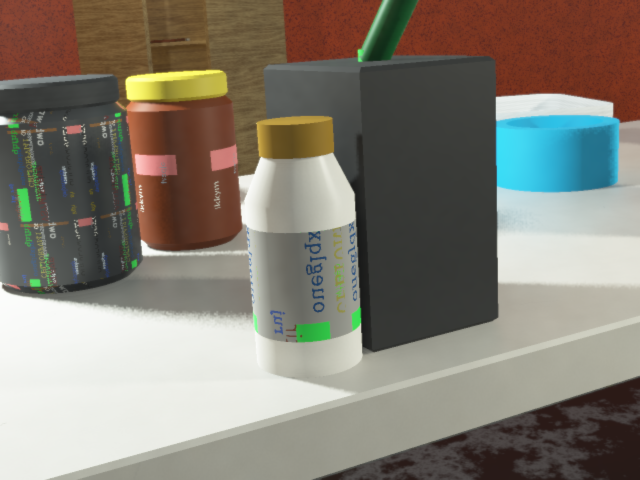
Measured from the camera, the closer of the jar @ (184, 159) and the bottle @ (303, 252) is the bottle.
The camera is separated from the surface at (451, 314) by 39.2 cm.
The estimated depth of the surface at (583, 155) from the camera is 67.7 cm.
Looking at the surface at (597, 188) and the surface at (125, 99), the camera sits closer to the surface at (597, 188).
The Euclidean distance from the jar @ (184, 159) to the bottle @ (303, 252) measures 23.0 cm.
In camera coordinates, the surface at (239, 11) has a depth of 248.7 cm.
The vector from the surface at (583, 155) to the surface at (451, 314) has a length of 33.3 cm.
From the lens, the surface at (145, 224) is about 57.2 cm away.
